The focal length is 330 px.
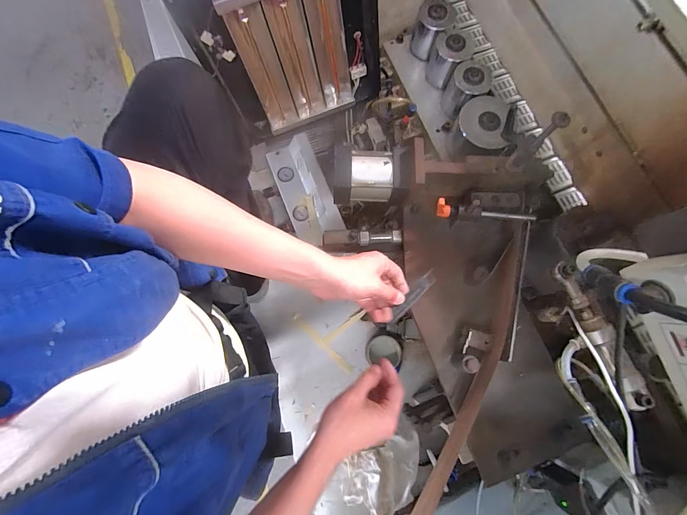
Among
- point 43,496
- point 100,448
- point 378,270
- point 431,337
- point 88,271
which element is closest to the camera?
point 43,496

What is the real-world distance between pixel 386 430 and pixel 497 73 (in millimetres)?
660

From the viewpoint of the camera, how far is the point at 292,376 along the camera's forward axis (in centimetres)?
83.4

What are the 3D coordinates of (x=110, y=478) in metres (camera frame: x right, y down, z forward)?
(-0.122, 0.116, 0.175)

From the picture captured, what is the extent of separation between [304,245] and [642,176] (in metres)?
0.45

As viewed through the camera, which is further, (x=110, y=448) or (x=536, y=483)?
(x=536, y=483)

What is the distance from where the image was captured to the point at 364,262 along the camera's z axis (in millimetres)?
442

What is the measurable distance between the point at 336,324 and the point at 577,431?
20.63 inches

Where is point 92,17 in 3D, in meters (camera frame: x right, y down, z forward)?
(-1.305, -1.247, 1.737)

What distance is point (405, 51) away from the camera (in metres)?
0.67

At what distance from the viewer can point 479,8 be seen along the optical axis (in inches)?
22.59

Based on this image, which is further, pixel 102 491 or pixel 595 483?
pixel 595 483

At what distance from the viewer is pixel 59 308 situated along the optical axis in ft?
0.63

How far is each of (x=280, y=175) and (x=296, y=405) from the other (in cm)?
57.3

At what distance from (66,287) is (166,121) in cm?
32.0

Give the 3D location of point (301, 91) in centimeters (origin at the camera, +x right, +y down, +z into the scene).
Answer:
(-8.2, -32.7, 65.9)

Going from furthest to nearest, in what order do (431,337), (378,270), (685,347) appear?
(431,337), (378,270), (685,347)

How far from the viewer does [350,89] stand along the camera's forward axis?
69.5cm

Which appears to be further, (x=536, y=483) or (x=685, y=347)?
(x=536, y=483)

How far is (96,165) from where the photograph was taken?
294 mm

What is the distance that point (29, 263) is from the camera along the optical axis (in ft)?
0.61

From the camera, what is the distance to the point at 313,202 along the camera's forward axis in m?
0.82

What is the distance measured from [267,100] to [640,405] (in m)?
0.74
